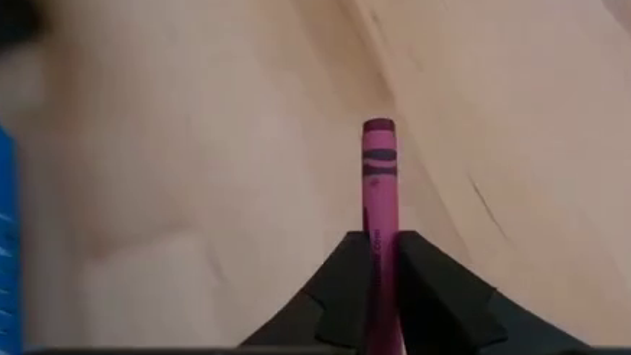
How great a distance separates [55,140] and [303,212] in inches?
4.25

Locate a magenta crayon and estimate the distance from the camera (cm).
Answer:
[377, 188], 10.4 cm

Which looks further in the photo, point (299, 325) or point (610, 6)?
point (610, 6)

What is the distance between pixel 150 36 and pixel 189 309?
124mm

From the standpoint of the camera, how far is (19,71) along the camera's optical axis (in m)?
0.213

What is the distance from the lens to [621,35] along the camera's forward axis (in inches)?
7.71

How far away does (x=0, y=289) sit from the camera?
15.7cm

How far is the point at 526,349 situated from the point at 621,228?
13.8 cm

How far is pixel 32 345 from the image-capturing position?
0.544ft

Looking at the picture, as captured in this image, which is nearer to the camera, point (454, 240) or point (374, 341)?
point (374, 341)

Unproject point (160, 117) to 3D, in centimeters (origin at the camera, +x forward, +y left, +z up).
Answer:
(19.8, 6.4, 2.5)

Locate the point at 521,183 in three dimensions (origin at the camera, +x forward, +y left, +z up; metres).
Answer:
(0.174, -0.079, -0.002)

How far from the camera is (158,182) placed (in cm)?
18.6

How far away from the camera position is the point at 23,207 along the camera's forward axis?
18.7 centimetres

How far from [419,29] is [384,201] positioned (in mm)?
129

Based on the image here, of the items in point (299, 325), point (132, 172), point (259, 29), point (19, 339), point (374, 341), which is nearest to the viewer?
point (299, 325)

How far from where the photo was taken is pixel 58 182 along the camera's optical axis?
19.0cm

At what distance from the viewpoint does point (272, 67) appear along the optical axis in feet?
0.666
